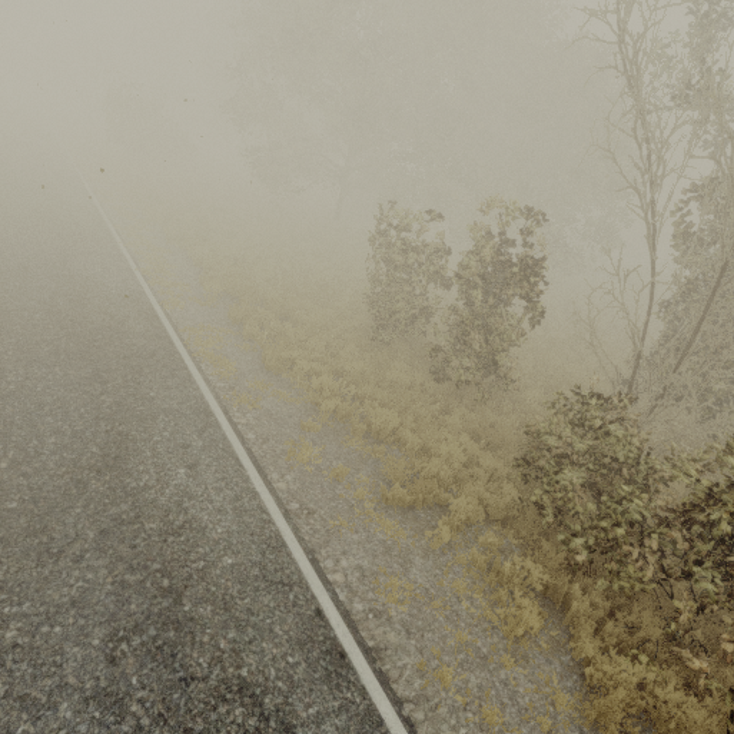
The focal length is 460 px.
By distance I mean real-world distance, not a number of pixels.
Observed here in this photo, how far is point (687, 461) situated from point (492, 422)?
5.40m

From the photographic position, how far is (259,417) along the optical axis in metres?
9.46

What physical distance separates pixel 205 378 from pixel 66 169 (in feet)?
82.6

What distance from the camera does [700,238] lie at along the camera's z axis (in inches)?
403

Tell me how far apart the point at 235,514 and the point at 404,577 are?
2634mm

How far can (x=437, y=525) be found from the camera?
7622 millimetres

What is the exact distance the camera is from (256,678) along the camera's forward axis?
4675 mm

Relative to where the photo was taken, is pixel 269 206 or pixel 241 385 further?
pixel 269 206

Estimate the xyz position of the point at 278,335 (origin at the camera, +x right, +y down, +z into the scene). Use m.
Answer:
(-2.50, -0.86, 13.29)

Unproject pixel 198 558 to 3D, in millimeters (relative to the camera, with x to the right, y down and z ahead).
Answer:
(-2149, 2472, 5853)

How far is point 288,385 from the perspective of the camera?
10.9 m

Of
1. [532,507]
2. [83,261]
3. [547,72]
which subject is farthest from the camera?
[547,72]

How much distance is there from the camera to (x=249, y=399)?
977 centimetres

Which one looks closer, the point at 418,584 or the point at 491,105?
the point at 418,584

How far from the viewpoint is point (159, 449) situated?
7.59m

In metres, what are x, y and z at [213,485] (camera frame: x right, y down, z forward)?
(-2.36, 1.86, 7.14)

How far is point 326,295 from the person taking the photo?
56.3 ft

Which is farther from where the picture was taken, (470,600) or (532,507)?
(532,507)

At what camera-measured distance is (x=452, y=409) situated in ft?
37.6

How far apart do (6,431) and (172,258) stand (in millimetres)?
11912

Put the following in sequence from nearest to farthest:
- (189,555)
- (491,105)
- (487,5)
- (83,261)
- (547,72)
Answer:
(189,555) < (83,261) < (547,72) < (487,5) < (491,105)

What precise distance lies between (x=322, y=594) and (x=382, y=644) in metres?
0.96

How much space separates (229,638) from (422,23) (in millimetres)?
32123
